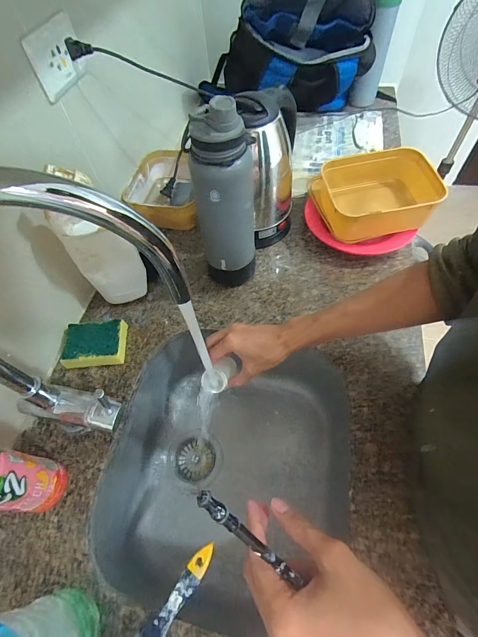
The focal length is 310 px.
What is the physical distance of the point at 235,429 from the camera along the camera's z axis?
68.2 centimetres

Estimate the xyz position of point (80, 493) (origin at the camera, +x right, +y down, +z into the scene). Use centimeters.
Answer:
(-21.6, 23.8, 42.9)

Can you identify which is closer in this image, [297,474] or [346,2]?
[297,474]

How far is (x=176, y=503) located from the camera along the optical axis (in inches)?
23.83

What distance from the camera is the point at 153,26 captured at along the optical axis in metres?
0.943

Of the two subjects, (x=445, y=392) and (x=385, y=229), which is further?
(x=385, y=229)

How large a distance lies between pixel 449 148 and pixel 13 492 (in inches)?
63.54

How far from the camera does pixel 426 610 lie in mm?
347

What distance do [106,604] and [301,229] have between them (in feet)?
2.204

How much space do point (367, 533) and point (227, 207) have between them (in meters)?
0.462

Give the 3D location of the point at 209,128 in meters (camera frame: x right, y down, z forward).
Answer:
(-0.036, -0.229, 0.378)

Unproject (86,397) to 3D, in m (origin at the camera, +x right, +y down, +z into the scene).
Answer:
(-0.204, 0.106, 0.421)

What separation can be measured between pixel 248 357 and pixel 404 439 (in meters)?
0.244

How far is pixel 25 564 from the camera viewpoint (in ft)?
1.280

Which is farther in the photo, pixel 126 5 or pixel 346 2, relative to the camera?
pixel 126 5

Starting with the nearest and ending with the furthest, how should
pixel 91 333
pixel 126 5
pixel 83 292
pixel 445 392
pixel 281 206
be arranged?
pixel 445 392 → pixel 91 333 → pixel 83 292 → pixel 281 206 → pixel 126 5

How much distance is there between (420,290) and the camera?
39.6cm

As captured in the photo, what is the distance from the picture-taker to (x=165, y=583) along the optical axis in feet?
1.599

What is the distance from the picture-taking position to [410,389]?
1.552ft

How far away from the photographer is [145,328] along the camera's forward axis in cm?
56.9

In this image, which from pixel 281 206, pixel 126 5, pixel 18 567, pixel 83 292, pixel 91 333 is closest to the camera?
pixel 18 567

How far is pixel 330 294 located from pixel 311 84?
56.4cm

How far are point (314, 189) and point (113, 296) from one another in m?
0.475
